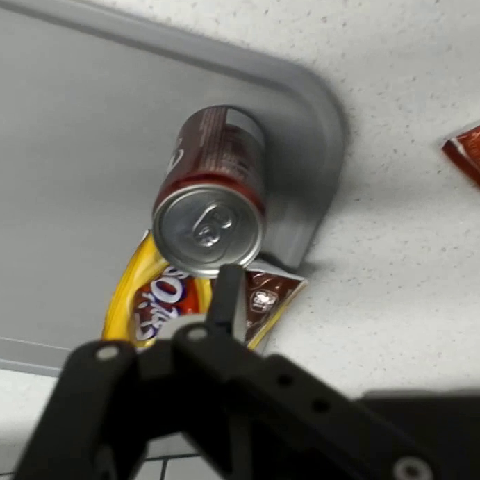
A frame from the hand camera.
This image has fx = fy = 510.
[INFO] required jaw opening for the red can (mm): 51
[INFO] the red can observed depth (mm): 244
